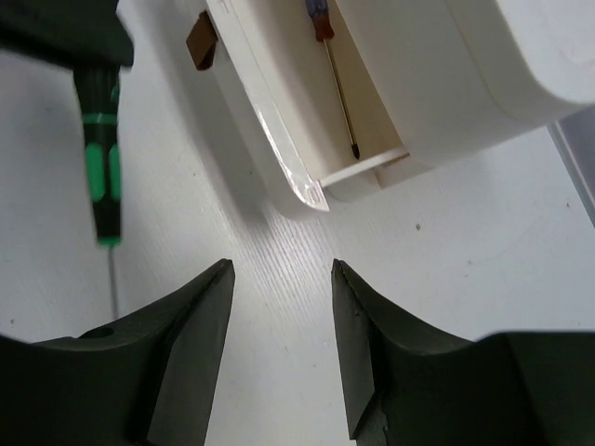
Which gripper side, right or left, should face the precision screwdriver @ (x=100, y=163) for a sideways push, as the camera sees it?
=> left
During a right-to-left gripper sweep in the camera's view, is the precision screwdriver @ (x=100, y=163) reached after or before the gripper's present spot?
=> after
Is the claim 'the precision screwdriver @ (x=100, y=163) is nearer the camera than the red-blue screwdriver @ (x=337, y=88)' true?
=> yes
